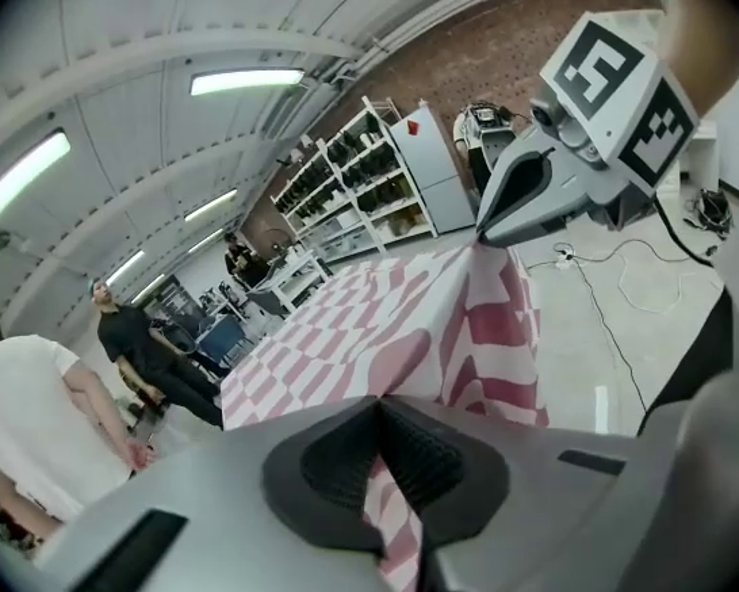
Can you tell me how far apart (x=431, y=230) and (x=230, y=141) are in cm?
342.0

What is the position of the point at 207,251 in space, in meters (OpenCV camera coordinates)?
(-4.646, -1.280, 4.950)

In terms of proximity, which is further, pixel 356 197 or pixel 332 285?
pixel 356 197

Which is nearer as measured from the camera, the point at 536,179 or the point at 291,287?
the point at 536,179

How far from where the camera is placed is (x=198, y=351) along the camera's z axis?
2378 mm

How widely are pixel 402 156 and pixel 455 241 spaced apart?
1237mm

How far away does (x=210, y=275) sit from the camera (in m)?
4.99

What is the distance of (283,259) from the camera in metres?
2.20

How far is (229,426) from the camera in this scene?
39.7cm

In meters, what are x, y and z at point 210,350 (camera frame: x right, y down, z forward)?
(-2.334, 0.792, 2.526)

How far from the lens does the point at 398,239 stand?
306.4cm

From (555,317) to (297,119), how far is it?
4064mm

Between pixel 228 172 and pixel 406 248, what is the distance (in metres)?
3.79

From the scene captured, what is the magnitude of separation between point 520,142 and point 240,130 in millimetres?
3875

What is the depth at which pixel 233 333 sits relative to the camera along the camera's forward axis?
9.158 feet

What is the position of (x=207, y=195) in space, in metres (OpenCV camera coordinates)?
(-3.462, -2.135, 3.464)

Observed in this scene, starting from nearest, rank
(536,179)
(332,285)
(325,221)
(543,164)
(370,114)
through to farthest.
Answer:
(543,164) < (536,179) < (332,285) < (370,114) < (325,221)

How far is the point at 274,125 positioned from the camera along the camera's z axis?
243.6 cm

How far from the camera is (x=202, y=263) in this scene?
484.8cm

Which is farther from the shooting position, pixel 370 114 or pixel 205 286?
pixel 205 286

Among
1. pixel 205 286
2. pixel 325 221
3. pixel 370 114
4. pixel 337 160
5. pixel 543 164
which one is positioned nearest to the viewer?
pixel 543 164

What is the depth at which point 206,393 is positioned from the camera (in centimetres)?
212.0

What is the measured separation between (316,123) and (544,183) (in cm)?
415.9
